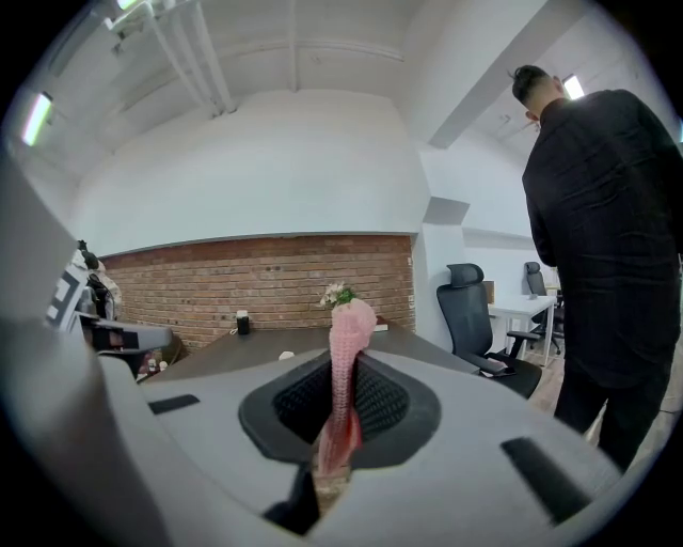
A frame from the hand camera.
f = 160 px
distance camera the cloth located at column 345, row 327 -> The depth is 91 millimeters.
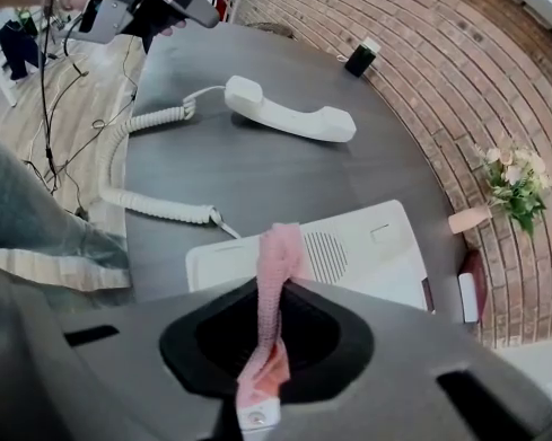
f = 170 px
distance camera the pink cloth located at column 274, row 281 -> The depth is 94 millimeters.
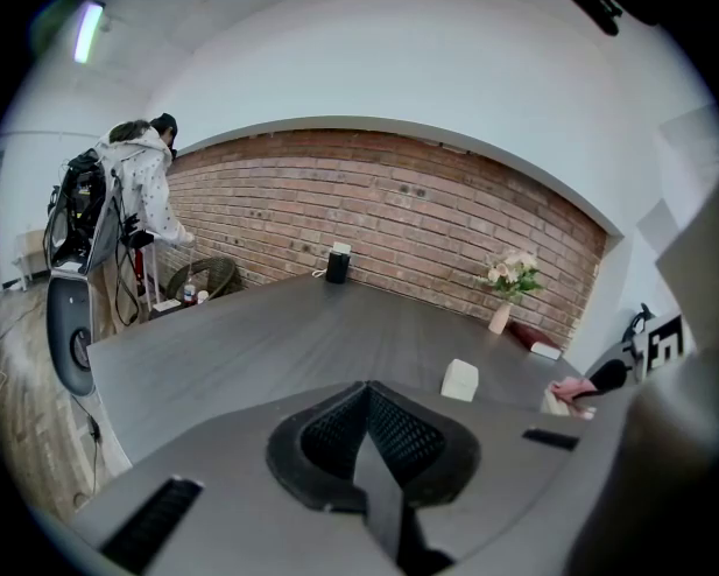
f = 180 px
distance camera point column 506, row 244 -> The depth is 605 millimeters.
